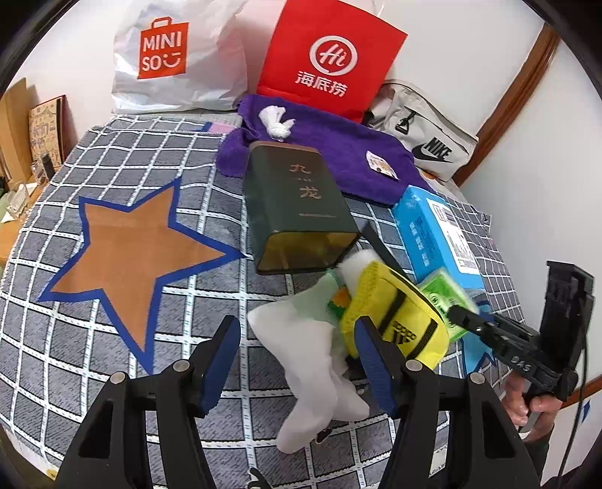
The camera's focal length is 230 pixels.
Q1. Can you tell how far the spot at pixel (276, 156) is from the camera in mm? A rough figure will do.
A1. 202 mm

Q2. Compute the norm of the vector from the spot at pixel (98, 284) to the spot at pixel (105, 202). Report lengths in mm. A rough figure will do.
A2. 97 mm

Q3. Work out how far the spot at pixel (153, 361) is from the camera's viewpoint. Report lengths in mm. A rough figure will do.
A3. 134 mm

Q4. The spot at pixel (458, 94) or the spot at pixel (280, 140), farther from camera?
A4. the spot at pixel (458, 94)

